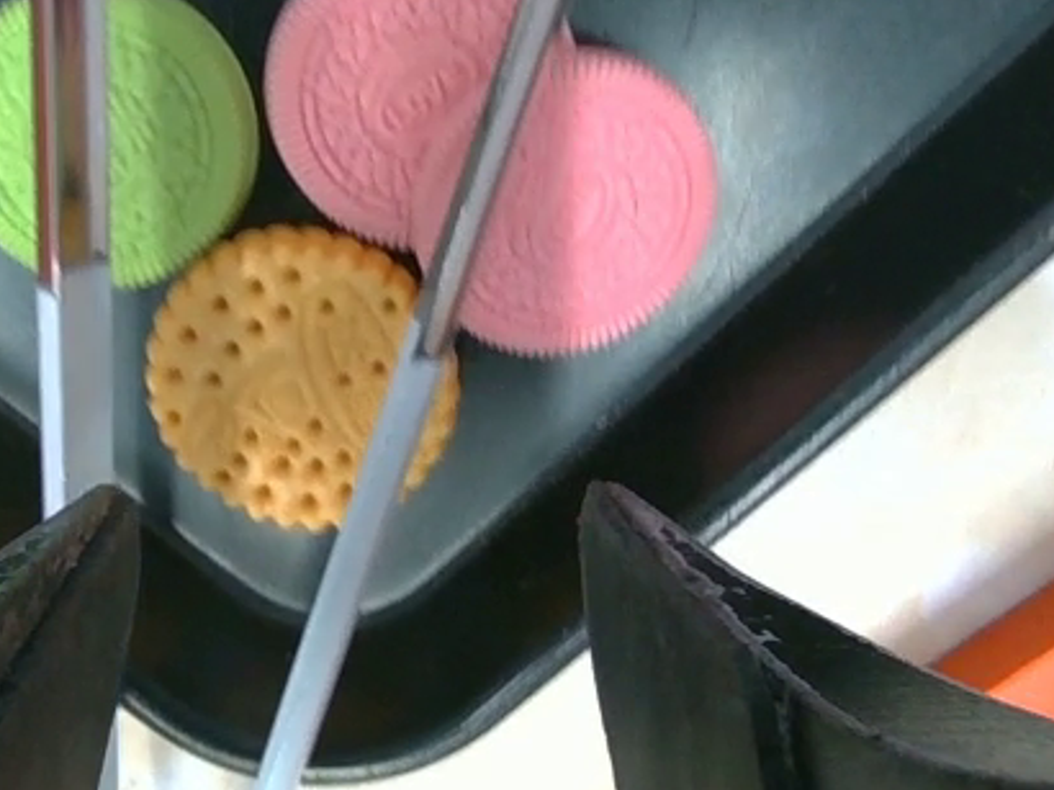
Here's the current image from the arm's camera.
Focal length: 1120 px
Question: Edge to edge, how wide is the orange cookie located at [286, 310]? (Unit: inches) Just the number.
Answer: 1.4

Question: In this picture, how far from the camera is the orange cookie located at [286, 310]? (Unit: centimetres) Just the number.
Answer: 16.7

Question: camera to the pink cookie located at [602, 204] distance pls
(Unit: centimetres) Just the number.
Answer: 15.8

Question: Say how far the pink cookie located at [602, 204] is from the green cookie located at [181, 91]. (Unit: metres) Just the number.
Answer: 0.062

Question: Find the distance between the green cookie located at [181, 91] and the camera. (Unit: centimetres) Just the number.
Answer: 15.7

